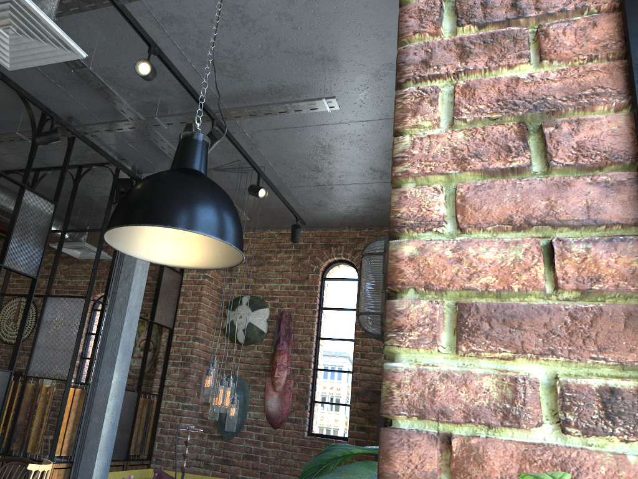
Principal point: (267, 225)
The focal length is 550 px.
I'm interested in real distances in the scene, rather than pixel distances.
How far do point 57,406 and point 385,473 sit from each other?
6.60m

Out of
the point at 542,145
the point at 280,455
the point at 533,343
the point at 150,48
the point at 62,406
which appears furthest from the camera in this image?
the point at 280,455

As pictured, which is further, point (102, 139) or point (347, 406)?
point (347, 406)

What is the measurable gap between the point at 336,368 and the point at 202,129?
278 cm

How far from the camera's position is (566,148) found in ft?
1.88

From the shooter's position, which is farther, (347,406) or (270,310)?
(270,310)

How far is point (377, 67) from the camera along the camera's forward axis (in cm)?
323

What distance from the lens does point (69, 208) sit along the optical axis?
16.2ft

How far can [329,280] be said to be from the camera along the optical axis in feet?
19.1

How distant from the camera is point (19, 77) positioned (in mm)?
3785

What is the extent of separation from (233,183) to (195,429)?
2185 mm

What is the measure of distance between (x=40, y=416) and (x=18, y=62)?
9.17ft

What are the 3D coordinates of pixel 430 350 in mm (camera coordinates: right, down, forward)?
(166, 126, 553)

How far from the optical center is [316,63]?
3.26m

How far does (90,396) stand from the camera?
4451mm

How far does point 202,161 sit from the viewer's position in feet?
6.97

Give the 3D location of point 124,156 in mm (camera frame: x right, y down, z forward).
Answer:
(-1240, -602, 4790)

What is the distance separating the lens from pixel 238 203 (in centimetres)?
552

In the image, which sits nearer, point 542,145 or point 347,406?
point 542,145

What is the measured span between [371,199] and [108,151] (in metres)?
2.39

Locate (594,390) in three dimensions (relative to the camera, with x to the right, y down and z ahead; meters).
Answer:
(0.29, 0.15, 0.49)

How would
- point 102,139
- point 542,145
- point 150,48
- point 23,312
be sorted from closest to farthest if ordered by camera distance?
point 542,145, point 150,48, point 23,312, point 102,139

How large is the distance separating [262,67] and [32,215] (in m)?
2.01
